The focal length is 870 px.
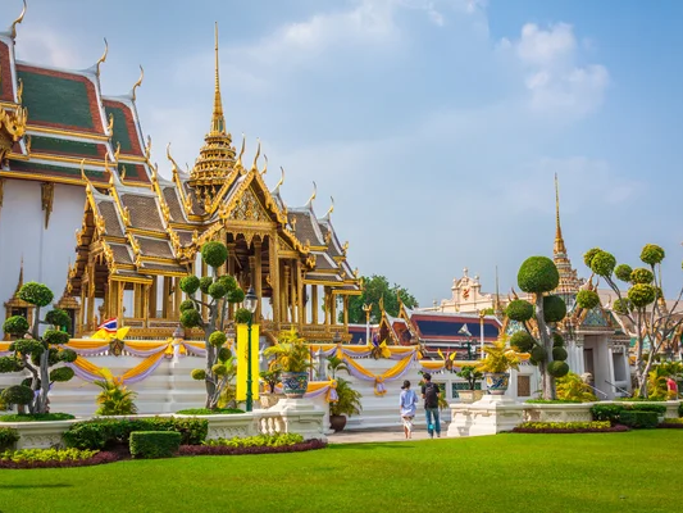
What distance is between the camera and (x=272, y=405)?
15124 mm

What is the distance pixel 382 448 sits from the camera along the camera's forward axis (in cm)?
1310

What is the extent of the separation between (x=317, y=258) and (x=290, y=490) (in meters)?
14.8

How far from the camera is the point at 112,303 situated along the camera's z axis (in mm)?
20278

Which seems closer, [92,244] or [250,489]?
[250,489]

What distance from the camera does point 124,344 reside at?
1754 cm

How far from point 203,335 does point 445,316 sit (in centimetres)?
1853

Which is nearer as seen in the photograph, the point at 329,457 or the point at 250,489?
the point at 250,489

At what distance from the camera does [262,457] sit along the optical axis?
11758 mm

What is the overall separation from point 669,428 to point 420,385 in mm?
5592

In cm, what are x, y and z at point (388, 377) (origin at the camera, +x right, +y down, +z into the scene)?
(115, 294, 2110)

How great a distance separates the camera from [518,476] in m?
9.61

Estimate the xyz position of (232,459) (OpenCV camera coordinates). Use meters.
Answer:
(-1.43, 2.66, 11.35)

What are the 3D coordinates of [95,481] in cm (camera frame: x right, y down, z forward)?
(-259, 236, 907)

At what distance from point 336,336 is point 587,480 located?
42.5 ft

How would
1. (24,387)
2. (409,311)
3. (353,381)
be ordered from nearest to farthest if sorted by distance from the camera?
(24,387)
(353,381)
(409,311)

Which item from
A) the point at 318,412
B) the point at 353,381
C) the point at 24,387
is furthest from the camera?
the point at 353,381

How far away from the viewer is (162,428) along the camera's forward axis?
1199 cm

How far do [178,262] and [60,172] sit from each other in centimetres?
1141

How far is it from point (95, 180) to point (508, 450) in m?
21.1

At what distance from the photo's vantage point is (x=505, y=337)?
57.3 ft

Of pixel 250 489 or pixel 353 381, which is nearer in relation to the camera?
pixel 250 489

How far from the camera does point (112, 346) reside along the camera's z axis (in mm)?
17414
